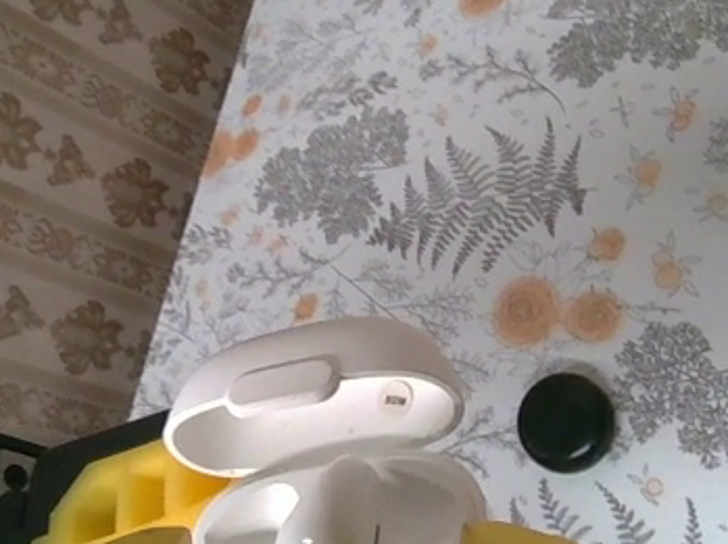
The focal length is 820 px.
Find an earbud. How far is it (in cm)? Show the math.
Position in the image: (326, 538)
Endpoints: (286, 522), (378, 522)
Span in pixels = 378 - 286 = 92 px
True span ≈ 1.2 cm
Depth = focal length × true span / span in pixels = 820 × 1.2 / 92 = 10.7 cm
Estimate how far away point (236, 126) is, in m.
0.72
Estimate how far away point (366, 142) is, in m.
0.59
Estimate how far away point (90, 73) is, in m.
0.74
